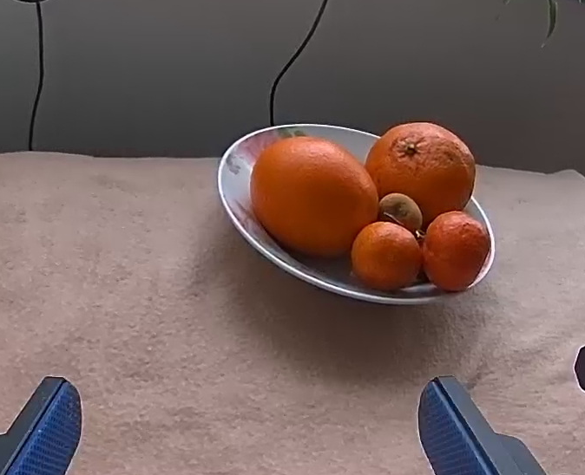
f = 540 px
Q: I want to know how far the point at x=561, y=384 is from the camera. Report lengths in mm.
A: I'd estimate 279 mm.
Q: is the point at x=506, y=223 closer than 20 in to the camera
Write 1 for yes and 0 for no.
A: 1
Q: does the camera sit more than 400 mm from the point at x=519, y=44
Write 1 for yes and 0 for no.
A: 1
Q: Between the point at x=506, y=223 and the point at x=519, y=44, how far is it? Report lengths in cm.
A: ~29.6 cm
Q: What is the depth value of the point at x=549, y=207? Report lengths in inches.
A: Depth: 17.6 in.
